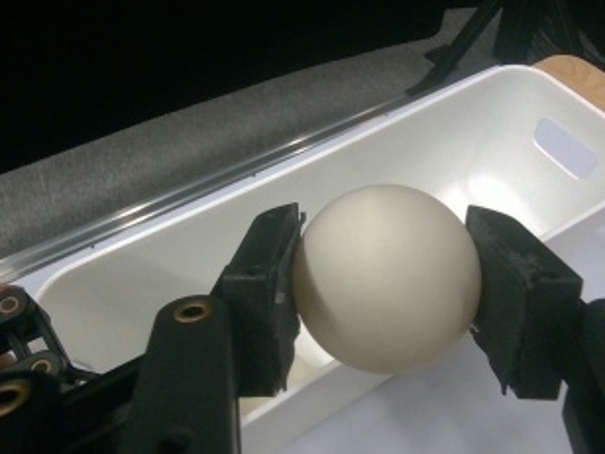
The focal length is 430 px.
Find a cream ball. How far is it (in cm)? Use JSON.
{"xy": [385, 278], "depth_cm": 8.1}
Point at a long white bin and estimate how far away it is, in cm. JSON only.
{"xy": [472, 150], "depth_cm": 28.8}
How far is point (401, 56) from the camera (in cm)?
147.0
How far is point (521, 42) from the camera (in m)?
1.35
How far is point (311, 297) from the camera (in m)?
0.09
